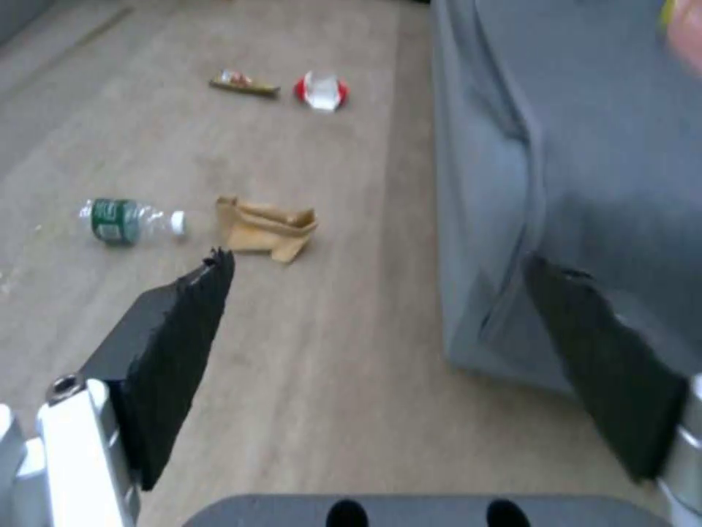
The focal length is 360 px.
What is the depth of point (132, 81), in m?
1.006
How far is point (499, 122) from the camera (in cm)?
41.1
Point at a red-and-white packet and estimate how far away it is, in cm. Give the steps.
Location: (321, 88)
Edge pixels: (294, 88), (347, 96)
Apparent size = √((347 − 294)² + (96 − 88)²) = 54 px
Real size ≈ 15.4 cm
Distance = focal length × real size / apparent size = 360 × 15.4 / 54 = 102.7 cm
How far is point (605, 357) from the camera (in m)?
0.090
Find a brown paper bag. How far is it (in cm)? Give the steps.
Location: (264, 230)
Edge pixels: (217, 223), (310, 237)
Apparent size = √((310 − 217)² + (237 − 223)²) = 94 px
Real size ≈ 17.4 cm
Distance = focal length × real size / apparent size = 360 × 17.4 / 94 = 66.6 cm
